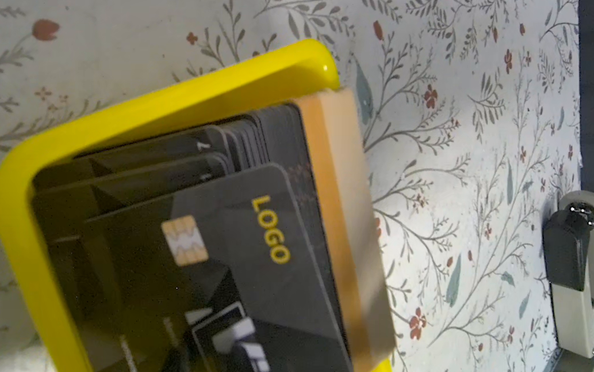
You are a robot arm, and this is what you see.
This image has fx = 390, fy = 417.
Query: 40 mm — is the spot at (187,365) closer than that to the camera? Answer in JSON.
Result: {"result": false}
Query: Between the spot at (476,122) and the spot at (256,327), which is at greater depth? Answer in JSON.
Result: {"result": "spot at (476,122)"}
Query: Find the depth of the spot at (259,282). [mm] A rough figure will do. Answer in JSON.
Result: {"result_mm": 89}
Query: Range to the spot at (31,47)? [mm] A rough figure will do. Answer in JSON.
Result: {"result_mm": 87}
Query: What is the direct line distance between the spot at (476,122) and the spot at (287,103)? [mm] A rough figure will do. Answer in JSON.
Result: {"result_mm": 241}
